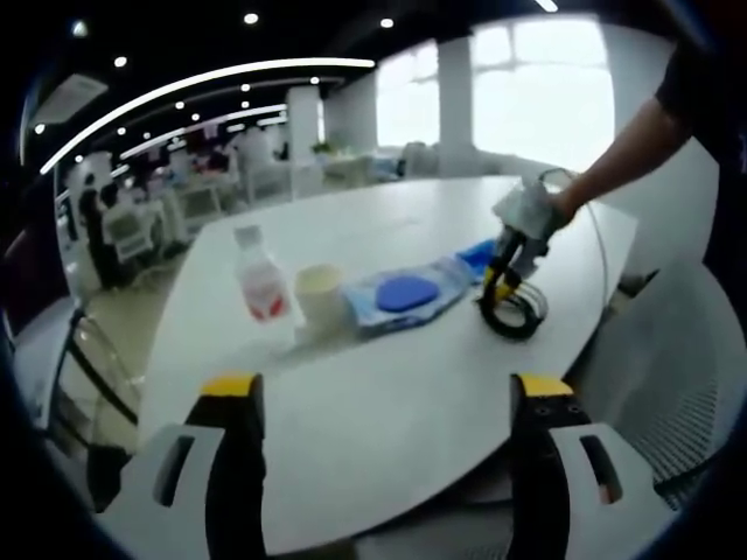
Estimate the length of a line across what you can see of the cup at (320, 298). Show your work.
Actual span ≈ 9.8 cm
Endpoints: (315, 266), (327, 335)
Span in the image = sqrt((327 - 315)^2 + (335 - 266)^2) = 70 px
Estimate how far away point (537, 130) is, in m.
1.88
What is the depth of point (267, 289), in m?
0.26
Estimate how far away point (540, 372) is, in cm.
25.5
